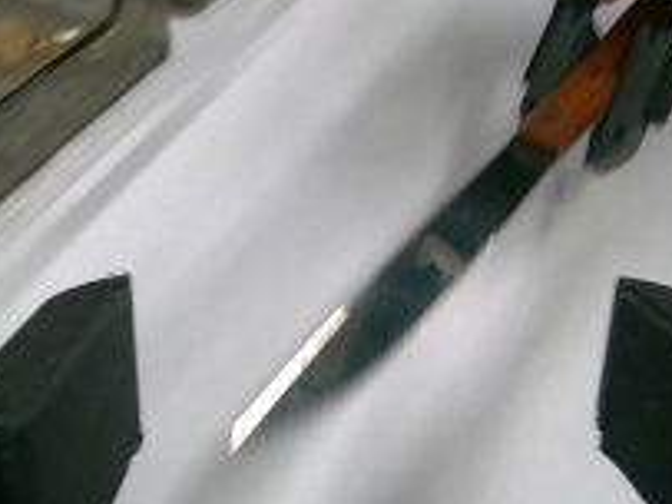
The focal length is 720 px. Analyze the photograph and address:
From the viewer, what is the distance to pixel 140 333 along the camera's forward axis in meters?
0.197

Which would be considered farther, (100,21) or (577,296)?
(100,21)

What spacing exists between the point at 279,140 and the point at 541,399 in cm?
12.7

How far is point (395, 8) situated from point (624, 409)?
273mm

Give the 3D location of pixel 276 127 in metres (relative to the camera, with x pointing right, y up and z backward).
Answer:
(-0.022, 0.045, -0.264)

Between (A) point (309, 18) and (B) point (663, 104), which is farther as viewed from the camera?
(A) point (309, 18)

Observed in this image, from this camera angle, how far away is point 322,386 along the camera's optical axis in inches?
7.49

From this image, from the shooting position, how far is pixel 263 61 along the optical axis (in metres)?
0.294

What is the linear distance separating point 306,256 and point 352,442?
6.4 centimetres

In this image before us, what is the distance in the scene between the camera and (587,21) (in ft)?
0.690

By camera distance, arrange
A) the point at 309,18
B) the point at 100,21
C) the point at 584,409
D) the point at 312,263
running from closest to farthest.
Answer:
the point at 584,409
the point at 312,263
the point at 100,21
the point at 309,18

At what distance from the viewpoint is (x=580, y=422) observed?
19.1 centimetres

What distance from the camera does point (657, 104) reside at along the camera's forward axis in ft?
0.656

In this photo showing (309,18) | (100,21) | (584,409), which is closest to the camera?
(584,409)

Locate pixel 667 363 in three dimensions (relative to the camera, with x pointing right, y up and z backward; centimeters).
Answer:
(3.9, -1.3, -8.5)

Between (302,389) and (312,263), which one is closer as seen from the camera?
(302,389)

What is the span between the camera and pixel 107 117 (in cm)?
25.8

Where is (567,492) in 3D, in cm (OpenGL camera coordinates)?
(5.7, -5.9, -17.7)

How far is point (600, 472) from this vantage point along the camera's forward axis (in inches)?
7.14

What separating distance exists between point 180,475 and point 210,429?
0.046ft

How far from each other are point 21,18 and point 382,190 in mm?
124

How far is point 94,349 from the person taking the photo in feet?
0.264

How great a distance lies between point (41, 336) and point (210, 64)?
0.225m
